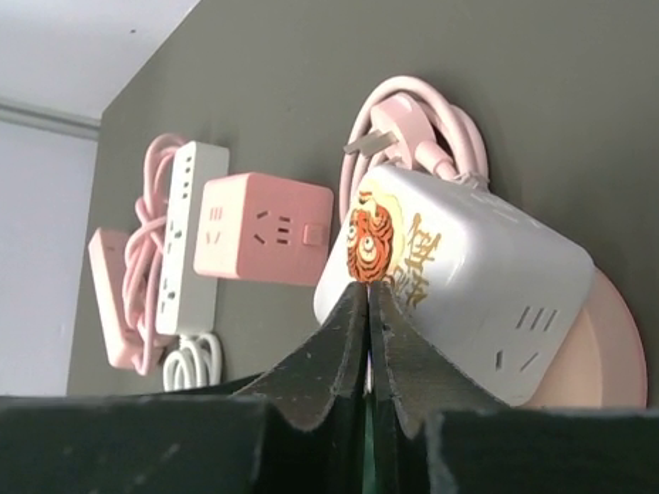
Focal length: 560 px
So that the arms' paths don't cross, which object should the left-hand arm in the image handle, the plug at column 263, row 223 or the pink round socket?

the plug

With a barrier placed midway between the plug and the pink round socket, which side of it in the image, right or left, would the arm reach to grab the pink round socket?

right

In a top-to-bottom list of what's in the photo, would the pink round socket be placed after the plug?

yes

